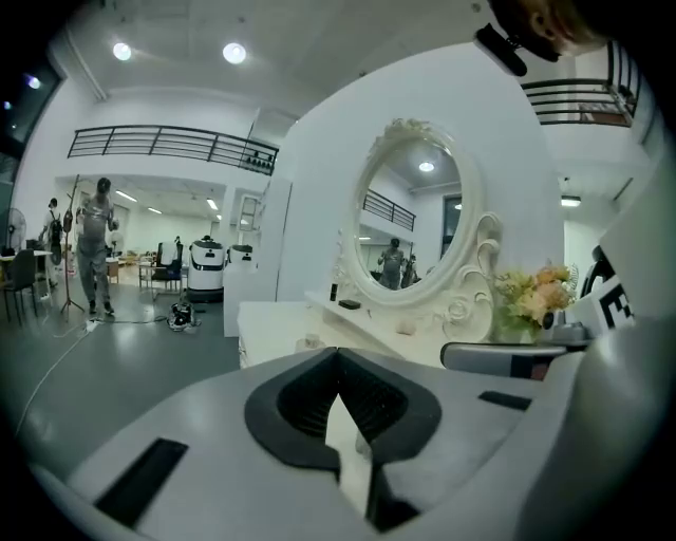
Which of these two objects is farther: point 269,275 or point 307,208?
point 269,275

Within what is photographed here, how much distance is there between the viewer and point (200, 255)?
2.244m

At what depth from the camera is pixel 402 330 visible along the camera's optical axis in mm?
402

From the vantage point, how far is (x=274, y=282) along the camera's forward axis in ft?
5.924

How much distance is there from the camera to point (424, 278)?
0.404 metres

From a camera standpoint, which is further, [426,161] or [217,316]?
[217,316]

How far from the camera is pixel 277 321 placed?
579 mm

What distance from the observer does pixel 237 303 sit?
165.0 cm

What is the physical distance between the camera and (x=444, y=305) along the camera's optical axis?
0.349 meters

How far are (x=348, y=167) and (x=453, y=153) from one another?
0.651m

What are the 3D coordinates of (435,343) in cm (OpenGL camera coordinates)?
(23.8, -18.1, -34.2)

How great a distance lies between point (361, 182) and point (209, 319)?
8.497 feet

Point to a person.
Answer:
(97, 244)

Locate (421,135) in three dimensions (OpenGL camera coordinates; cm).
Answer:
(28.1, 46.3, -41.3)

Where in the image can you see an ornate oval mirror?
(413,228)

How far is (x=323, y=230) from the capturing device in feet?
3.307

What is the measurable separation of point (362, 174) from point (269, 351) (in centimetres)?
76.4

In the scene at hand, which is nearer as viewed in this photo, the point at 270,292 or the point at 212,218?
the point at 270,292

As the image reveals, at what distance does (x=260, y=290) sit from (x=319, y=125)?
197.8 cm
